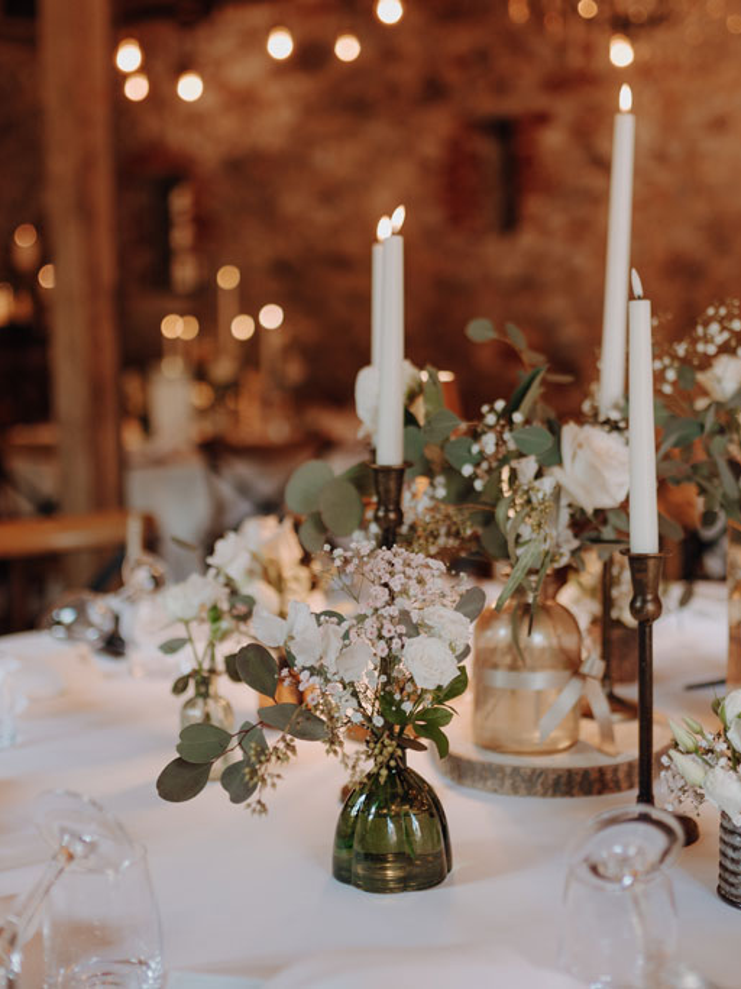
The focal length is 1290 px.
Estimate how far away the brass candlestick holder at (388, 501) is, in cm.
116.1
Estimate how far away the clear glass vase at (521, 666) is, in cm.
122.9
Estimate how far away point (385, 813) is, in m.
1.013
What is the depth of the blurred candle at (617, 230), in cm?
129.3
